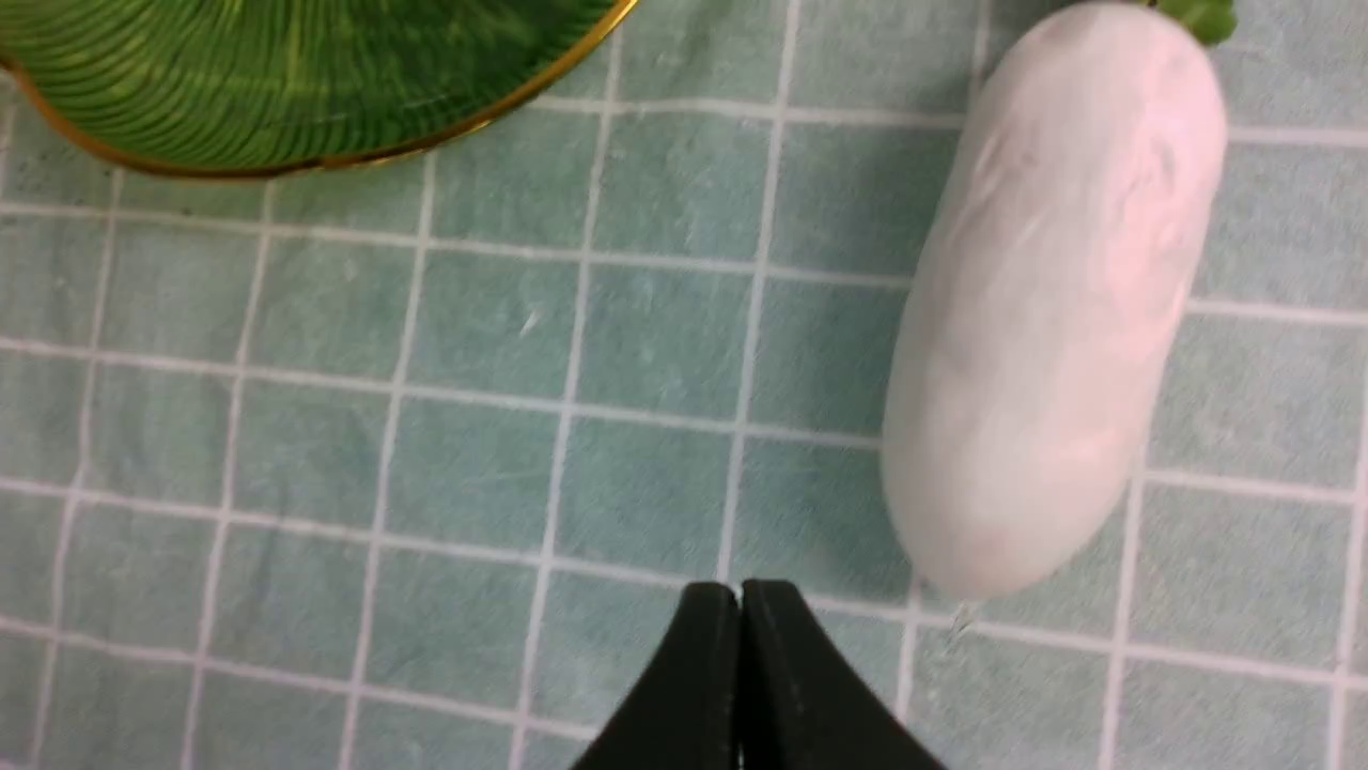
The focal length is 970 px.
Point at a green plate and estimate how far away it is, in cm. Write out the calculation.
Pixel: (216, 89)
Edges: (20, 88), (543, 88)
Size in the image = 543 − 20 = 523 px
Real size ≈ 14.1 cm
Distance from the camera = focal length × real size / size in the image = 970 × 14.1 / 523 = 26.2 cm
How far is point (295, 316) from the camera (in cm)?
27.8
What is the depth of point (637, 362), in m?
0.259
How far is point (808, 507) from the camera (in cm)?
24.9
